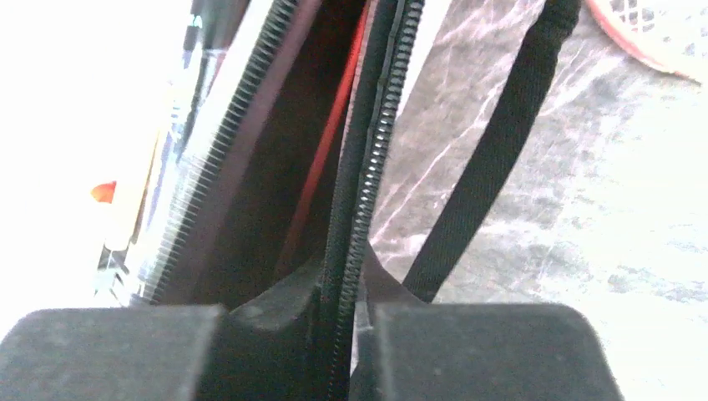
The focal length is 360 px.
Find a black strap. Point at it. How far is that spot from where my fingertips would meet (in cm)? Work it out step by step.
Where the fingertips would meet: pixel (346, 244), depth ≈ 14.9 cm
Black strap: pixel (493, 159), depth ≈ 24.0 cm
Ahead = object depth - fingertip depth = 24.0 - 14.9 = 9.1 cm
Right of the fingertips ≈ 9.4 cm
Down from the fingertips ≈ -4.5 cm
Straight-line distance = √(ahead² + right² + down²) = √(9.1² + 9.4² + (-4.5)²) = 13.8 cm
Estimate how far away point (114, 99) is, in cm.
46.7
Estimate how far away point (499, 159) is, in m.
0.238
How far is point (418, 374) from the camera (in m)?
0.030
